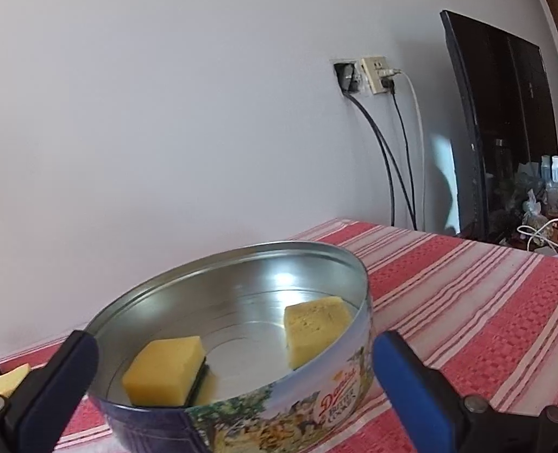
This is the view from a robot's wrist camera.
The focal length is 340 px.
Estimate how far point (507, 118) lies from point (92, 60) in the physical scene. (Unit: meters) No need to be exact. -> About 0.90 meters
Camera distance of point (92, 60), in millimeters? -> About 400 millimeters
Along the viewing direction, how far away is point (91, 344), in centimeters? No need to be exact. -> About 9 centimeters
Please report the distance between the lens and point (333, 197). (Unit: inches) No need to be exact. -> About 25 inches
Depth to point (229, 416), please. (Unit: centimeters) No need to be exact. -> About 15 centimeters
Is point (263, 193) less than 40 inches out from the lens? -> Yes
